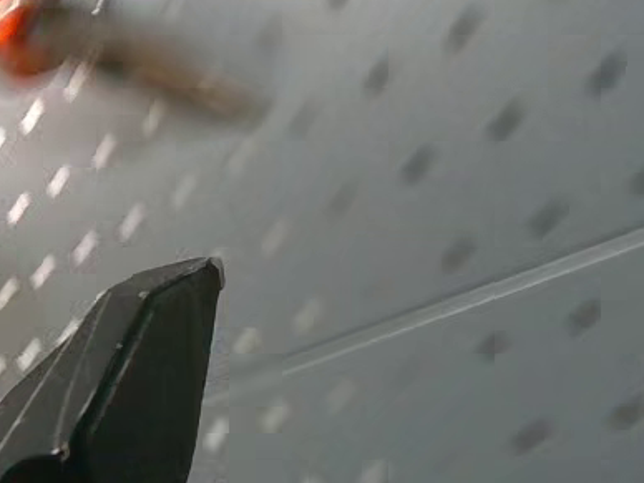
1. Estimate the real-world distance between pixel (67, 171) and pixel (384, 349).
roughly 10.6 centimetres
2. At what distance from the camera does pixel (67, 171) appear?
roughly 20.0 centimetres
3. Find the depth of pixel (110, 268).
roughly 20.0 centimetres
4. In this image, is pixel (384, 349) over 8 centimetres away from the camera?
yes
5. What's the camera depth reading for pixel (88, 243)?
roughly 20.2 centimetres
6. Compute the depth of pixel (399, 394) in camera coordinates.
roughly 17.1 centimetres
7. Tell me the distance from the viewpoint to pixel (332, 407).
roughly 18.2 centimetres
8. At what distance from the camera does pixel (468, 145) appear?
roughly 15.1 centimetres
